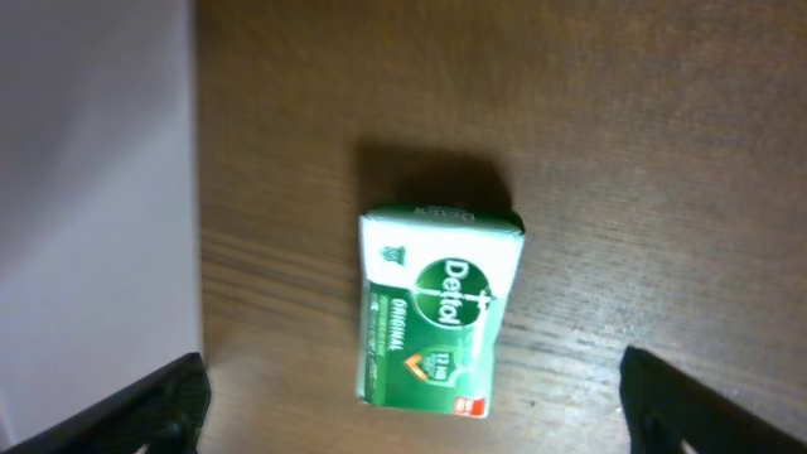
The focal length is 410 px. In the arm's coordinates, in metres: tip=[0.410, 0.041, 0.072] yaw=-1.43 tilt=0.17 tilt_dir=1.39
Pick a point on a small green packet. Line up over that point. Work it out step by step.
Small green packet: pixel (441, 252)
Where the gripper would land: (425, 270)
Offset right in the picture: about 0.005 m
Offset up in the picture: about 0.007 m
Picture right, in the arm's axes = (cos(yaw), sin(yaw)) = (cos(-1.43), sin(-1.43)) = (0.140, -0.990)
Picture up, in the arm's axes = (-sin(yaw), cos(yaw)) = (0.990, 0.140)
Move = offset right * picture right + offset up * picture up = 0.005 * (0.140, -0.990) + 0.007 * (0.990, 0.140) = (0.008, -0.004) m
Goal = tip + move = (0.410, 0.041) + (0.008, -0.004) = (0.418, 0.037) m
Distance to move = sqrt(0.008^2 + (-0.004)^2) = 0.009 m
Lined up already (within 0.02 m)? 0.009 < 0.02, so yes
